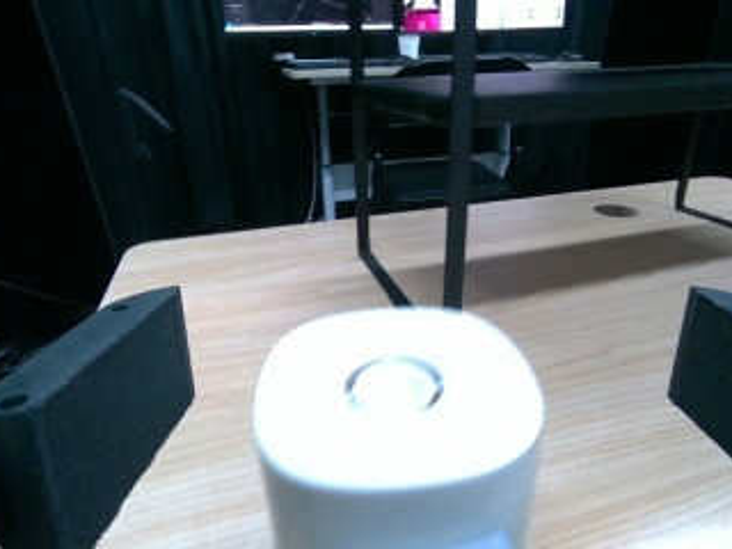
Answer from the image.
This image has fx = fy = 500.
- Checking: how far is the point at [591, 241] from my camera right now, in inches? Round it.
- 20 inches.
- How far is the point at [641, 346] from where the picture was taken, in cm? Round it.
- 34 centimetres.
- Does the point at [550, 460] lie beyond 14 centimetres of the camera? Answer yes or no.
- Yes.
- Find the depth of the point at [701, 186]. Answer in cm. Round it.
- 69 centimetres.
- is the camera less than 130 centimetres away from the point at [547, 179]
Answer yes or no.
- No.
